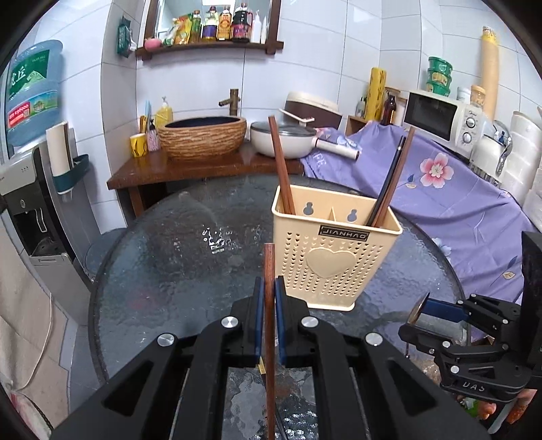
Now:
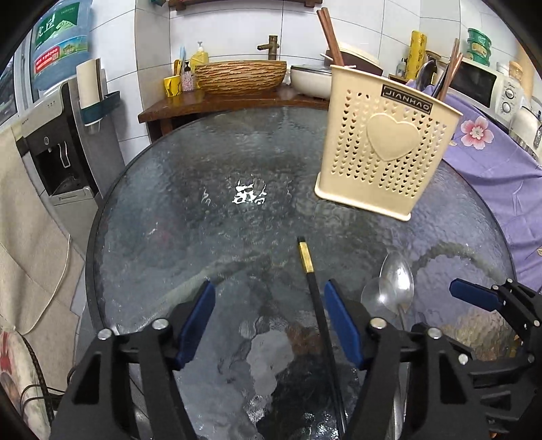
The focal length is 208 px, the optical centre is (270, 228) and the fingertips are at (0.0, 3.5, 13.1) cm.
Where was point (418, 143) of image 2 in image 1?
[354, 263]
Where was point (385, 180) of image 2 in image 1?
[327, 288]
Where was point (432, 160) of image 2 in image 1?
[369, 271]
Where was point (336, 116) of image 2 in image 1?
[279, 251]
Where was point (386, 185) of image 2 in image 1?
[327, 291]
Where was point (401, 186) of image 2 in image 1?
[342, 290]
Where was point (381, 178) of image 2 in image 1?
[322, 287]
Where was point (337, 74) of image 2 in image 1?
[277, 220]
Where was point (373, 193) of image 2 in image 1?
[317, 297]
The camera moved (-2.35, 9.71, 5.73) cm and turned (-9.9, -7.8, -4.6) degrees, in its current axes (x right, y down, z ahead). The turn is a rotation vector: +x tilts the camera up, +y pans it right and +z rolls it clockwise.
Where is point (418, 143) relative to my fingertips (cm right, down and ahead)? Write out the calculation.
Match in image 1: (354, 263)
Lens distortion: too large to triangulate
Depth ≈ 15.8 cm
Right of the camera ≈ 15.0 cm
Down from the camera ≈ -8.7 cm
Offset = (right, down, depth) - fingertips = (15.0, -8.7, 15.8) - (0.0, 3.5, 13.1) = (15.0, -12.2, 2.7) cm
Between the fingers? no
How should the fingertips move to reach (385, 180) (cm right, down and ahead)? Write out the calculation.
Match in image 1: (327, 288)
Lens distortion: too large to triangulate
Depth ≈ 20.5 cm
Right of the camera ≈ 13.0 cm
Down from the camera ≈ -5.5 cm
Offset = (right, down, depth) - fingertips = (13.0, -5.5, 20.5) - (0.0, 3.5, 13.1) = (13.0, -9.0, 7.4) cm
Between the fingers? no
